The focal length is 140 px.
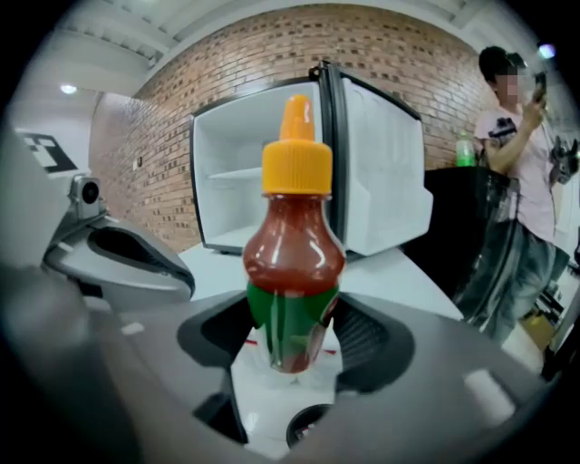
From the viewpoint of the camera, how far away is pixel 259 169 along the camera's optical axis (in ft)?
1.16

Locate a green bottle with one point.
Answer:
(463, 151)

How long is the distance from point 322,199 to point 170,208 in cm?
136.0

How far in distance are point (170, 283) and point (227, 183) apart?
1.656 ft

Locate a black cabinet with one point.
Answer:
(454, 227)

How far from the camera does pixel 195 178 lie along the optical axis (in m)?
0.36

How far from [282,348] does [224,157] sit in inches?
22.85

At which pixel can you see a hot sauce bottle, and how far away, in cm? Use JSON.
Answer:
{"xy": [294, 244], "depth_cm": 5.7}

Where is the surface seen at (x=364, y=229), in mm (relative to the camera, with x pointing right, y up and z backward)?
(143, -5, -247)

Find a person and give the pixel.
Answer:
(526, 162)

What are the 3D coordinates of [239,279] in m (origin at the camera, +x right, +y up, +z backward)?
(-0.129, -0.131, -0.317)

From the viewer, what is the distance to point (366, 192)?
228 mm

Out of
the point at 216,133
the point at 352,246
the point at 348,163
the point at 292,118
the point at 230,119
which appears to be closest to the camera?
the point at 292,118

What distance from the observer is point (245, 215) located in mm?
594

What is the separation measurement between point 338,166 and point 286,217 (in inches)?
9.00

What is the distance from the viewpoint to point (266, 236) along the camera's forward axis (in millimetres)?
61

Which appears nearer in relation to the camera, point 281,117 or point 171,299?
point 171,299

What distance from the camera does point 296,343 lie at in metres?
0.07

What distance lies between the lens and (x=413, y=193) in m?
0.34

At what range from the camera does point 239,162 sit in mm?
532
